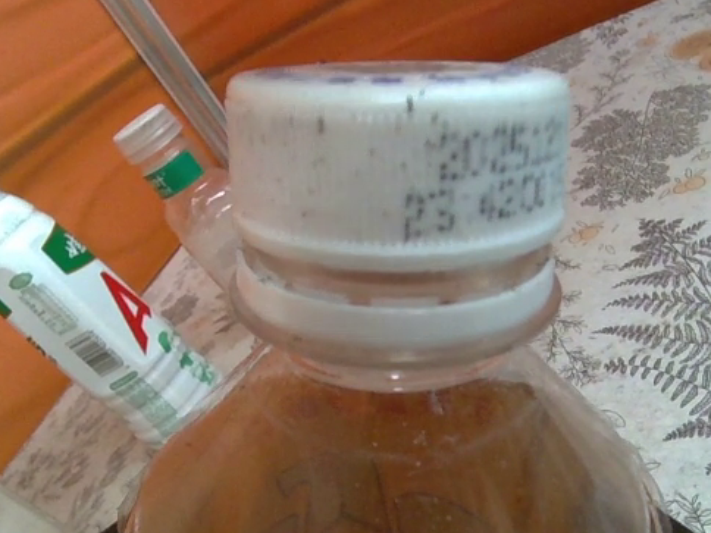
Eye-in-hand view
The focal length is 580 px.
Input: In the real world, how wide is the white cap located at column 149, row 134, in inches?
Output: 0.9 inches.
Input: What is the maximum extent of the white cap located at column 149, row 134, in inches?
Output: 1.6 inches.
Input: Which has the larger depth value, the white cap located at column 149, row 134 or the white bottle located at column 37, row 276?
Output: The white cap.
